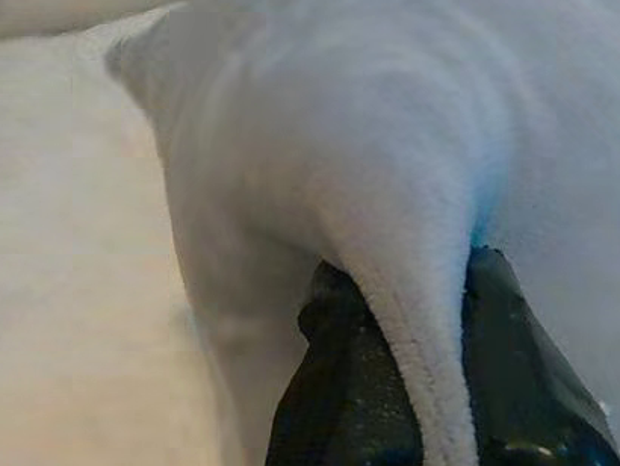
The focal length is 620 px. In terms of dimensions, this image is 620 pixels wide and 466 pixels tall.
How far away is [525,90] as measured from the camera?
0.374 ft

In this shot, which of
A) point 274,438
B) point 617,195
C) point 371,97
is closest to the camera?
point 274,438

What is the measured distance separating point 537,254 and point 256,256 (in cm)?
5.1

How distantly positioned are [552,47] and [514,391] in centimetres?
8.8

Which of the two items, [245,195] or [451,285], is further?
[245,195]

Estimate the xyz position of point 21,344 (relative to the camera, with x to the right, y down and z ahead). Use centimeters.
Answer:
(-19.0, 7.4, 43.3)

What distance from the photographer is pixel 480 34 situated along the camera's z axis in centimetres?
12.0

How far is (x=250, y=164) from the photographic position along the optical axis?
105 millimetres

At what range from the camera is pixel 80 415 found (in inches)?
14.79

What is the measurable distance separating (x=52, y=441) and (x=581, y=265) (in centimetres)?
33.7

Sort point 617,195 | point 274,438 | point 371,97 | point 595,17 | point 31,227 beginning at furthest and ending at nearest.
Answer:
point 31,227
point 595,17
point 617,195
point 371,97
point 274,438

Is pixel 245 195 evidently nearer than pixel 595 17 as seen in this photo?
Yes

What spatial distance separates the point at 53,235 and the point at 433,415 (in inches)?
20.67

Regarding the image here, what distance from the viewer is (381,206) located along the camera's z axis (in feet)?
0.242

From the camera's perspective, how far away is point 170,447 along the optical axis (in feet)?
1.147

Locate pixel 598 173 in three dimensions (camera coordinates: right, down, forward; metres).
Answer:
(0.054, -0.011, 0.113)

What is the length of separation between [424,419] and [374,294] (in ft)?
0.048

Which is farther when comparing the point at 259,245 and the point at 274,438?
the point at 259,245

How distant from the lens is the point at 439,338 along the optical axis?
6.5cm

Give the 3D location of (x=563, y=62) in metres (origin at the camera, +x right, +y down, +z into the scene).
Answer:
(0.051, -0.034, 0.121)

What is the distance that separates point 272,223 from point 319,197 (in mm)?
19

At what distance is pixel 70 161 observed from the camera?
0.638 metres

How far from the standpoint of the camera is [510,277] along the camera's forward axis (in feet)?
0.247
